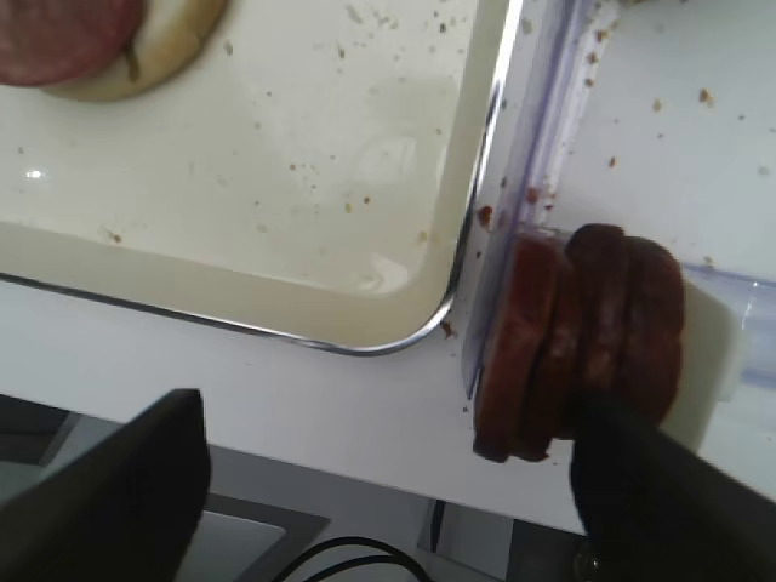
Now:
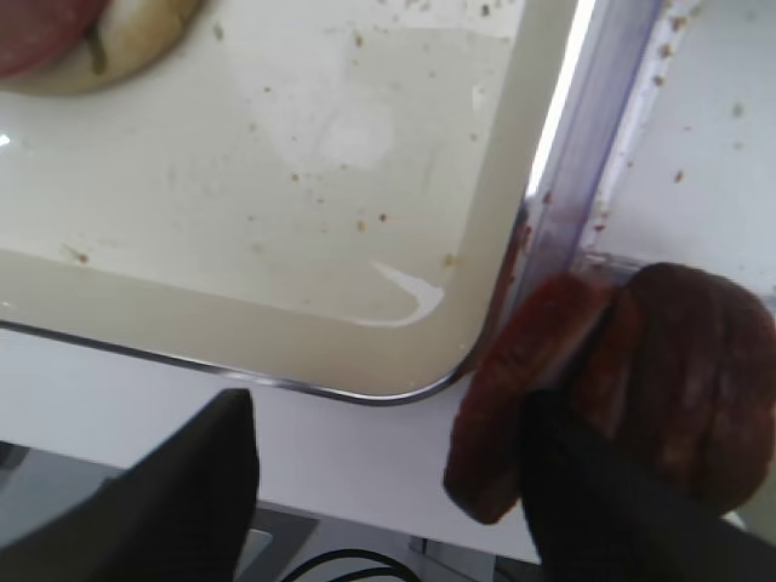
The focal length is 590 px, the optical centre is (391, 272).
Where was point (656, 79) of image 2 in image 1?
[587, 81]
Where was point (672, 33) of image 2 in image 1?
[596, 43]
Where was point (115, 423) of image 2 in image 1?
[138, 387]
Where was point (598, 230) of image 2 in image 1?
[548, 209]
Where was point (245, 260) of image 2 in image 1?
[251, 239]
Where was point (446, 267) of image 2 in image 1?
[421, 242]
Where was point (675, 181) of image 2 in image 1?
[610, 166]
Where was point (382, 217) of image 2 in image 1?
[366, 200]
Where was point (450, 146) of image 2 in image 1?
[420, 138]
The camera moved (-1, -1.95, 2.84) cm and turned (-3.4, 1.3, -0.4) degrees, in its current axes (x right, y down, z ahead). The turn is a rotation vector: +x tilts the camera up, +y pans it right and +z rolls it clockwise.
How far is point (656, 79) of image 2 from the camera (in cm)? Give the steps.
Same point in image 1: (587, 81)
Lens distortion: small
Without the rotation = (587, 81) rotated by (3.4, -1.3, 0.4) degrees = (578, 44)
Disparity in x = 578 − 656 = -78 px
Pixels from centre = 578 − 391 = 187 px
Depth = (focal length × move right − pixels from centre × move ahead) / disparity = (590 × (-1) − 187 × 2.84) / (-78) = (-590 − 531.08) / (-78) = -1121.08 / (-78) = 14.4 cm
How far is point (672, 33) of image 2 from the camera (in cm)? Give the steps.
Same point in image 1: (596, 43)
Lens distortion: small
Without the rotation = (596, 43) rotated by (3.4, -1.3, 0.4) degrees = (588, 5)
Disparity in x = 588 − 672 = -84 px
Pixels from centre = 588 − 391 = 197 px
Depth = (focal length × move right − pixels from centre × move ahead) / disparity = (590 × (-1) − 197 × 2.84) / (-84) = (-590 − 559.48) / (-84) = -1149.48 / (-84) = 13.7 cm
